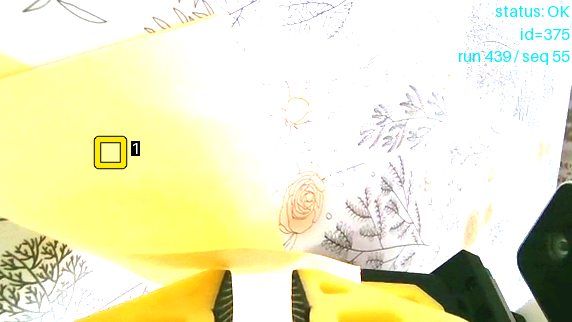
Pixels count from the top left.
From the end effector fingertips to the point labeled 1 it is 2.0 inches.
